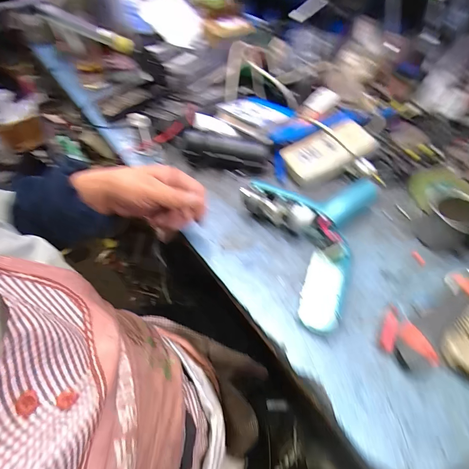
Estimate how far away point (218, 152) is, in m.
0.505
